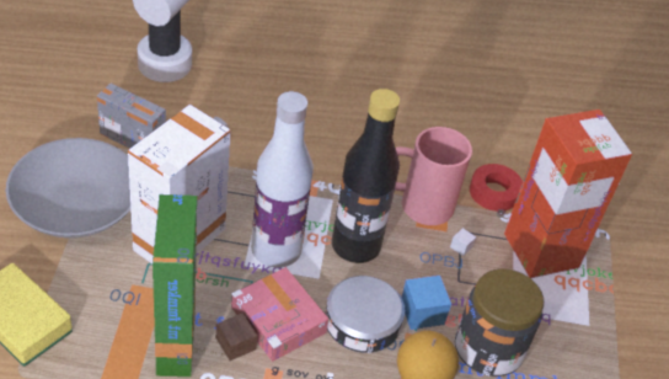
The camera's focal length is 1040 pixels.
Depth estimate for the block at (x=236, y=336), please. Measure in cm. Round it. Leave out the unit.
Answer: 109
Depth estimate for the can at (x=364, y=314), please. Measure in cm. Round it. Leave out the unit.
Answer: 112
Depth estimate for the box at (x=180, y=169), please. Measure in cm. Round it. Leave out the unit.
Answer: 105
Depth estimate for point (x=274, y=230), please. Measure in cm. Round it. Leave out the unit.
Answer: 114
